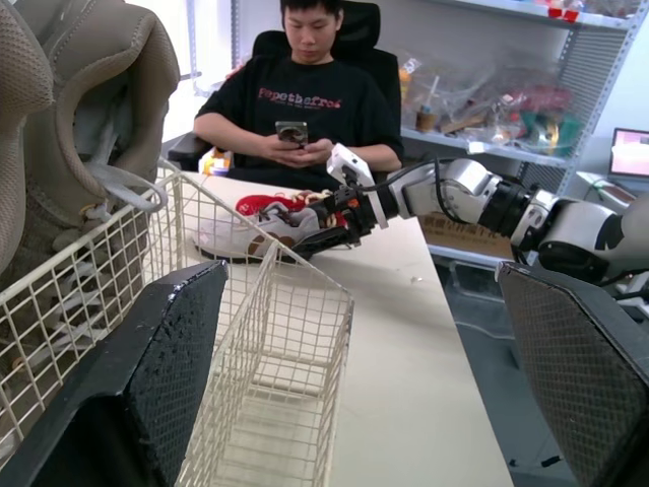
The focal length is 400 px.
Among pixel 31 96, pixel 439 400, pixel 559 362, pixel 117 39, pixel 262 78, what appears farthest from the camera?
pixel 262 78

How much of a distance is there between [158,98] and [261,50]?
3.975ft

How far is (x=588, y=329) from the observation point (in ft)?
0.22

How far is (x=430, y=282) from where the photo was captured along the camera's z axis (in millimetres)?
556

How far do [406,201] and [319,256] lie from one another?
0.14m

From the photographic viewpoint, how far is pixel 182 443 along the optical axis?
7.3 cm

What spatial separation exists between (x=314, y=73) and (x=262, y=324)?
0.99 m

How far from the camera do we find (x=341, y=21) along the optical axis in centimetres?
117.5

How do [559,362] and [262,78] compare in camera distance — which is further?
[262,78]

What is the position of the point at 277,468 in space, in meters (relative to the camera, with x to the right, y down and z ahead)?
(-0.035, 0.170, 0.300)

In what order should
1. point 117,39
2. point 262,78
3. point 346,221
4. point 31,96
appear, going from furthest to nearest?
point 262,78 > point 346,221 > point 117,39 > point 31,96

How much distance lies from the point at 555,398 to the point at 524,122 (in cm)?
169.2

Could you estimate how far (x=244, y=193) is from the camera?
708 mm

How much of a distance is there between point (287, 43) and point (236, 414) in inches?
47.33

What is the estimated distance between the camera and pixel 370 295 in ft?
1.65

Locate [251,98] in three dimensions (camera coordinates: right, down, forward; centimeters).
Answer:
(-22.1, -43.7, 121.0)

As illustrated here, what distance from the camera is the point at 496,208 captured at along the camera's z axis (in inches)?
17.90

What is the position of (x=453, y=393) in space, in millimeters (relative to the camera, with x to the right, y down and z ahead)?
(127, 147, 391)

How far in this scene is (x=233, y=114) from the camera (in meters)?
1.21

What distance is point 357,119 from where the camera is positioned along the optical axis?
1.19m

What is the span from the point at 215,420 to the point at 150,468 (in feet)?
0.78

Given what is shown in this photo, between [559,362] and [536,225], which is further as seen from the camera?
[536,225]

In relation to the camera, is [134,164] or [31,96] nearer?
[31,96]
